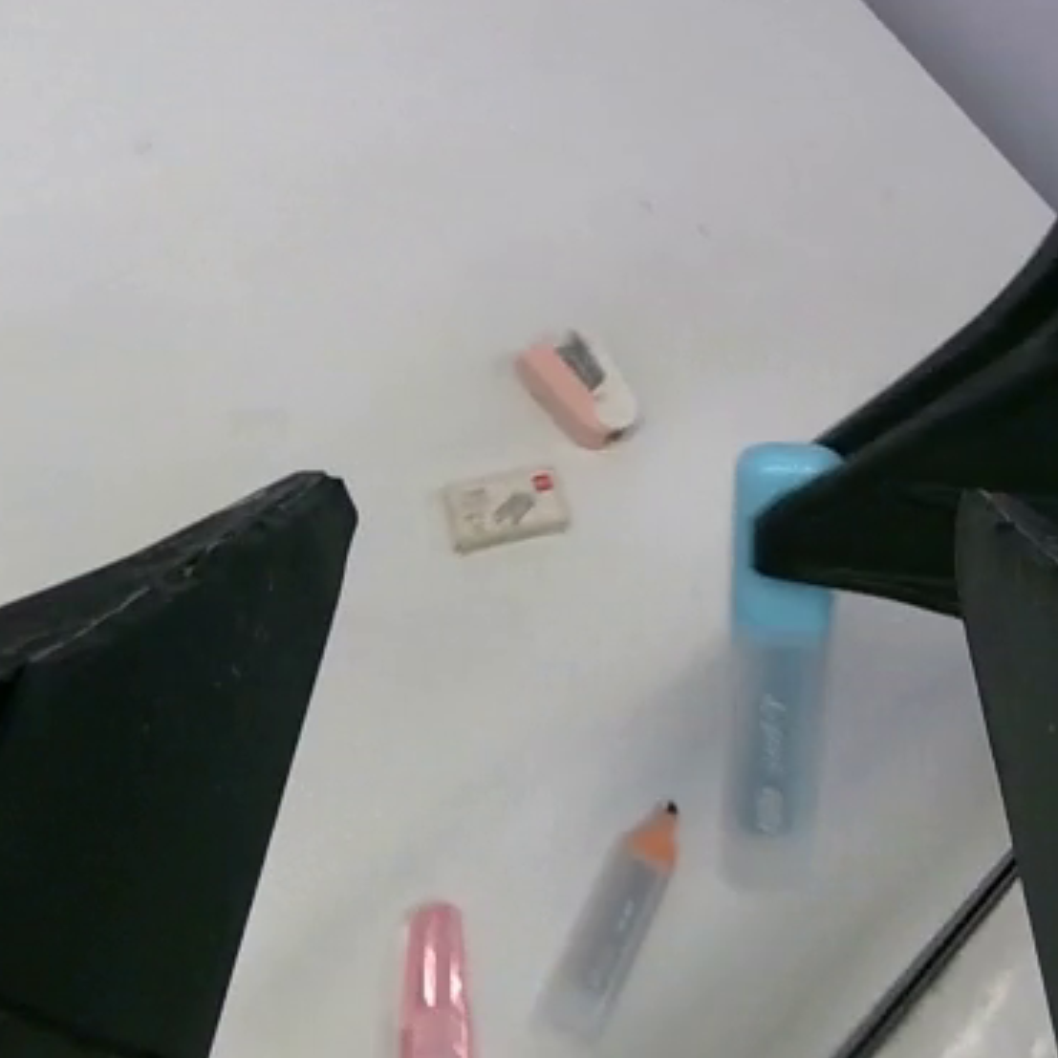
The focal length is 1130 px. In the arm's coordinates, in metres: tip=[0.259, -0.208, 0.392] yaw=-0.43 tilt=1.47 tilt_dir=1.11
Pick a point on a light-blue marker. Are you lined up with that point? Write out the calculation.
Light-blue marker: pixel (778, 617)
Where the gripper would land if it went straight down: (345, 912)
Offset right in the picture ≈ 0.061 m
Offset up in the picture ≈ 0.028 m
Picture right, in the arm's axes = (cos(yaw), sin(yaw)) = (cos(-0.43), sin(-0.43)) = (0.909, -0.417)
Picture up, in the arm's axes = (-sin(yaw), cos(yaw)) = (0.417, 0.909)
Move = offset right * picture right + offset up * picture up = 0.061 * (0.909, -0.417) + 0.028 * (0.417, 0.909) = (0.067, 0.000) m
Target = tip + move = (0.259, -0.208) + (0.067, 0.000) = (0.326, -0.208) m
Length of the move = sqrt(0.067^2 + 0.000^2) = 0.067 m
Lined up (within 0.02 m)? 0.067 >= 0.02, so no
